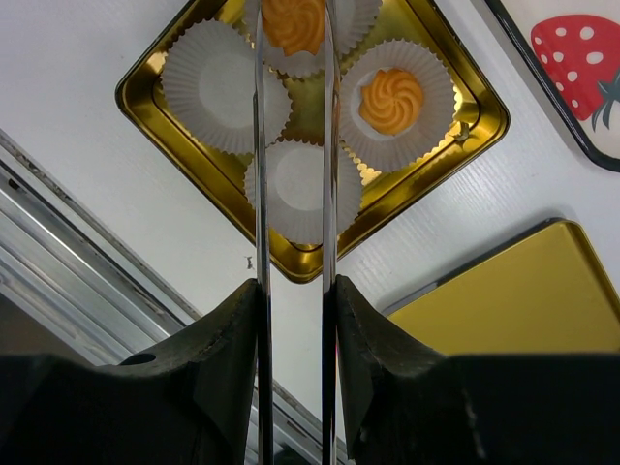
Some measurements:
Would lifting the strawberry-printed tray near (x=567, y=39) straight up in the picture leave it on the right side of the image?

yes

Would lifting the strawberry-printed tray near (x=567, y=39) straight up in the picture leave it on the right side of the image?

yes

